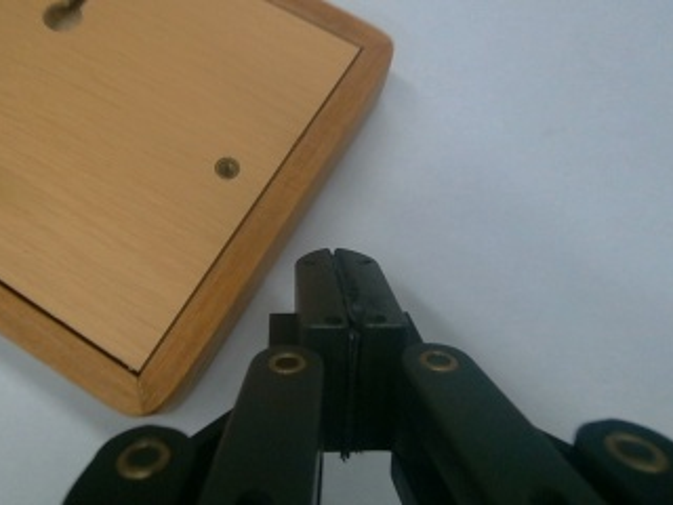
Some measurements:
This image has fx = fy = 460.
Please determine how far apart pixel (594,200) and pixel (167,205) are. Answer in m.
0.130 m
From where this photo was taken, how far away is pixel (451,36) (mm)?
163 mm
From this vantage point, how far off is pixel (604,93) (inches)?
6.4 in
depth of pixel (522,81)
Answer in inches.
6.3 in
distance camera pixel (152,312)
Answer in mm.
103 mm
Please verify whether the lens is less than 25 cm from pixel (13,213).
yes
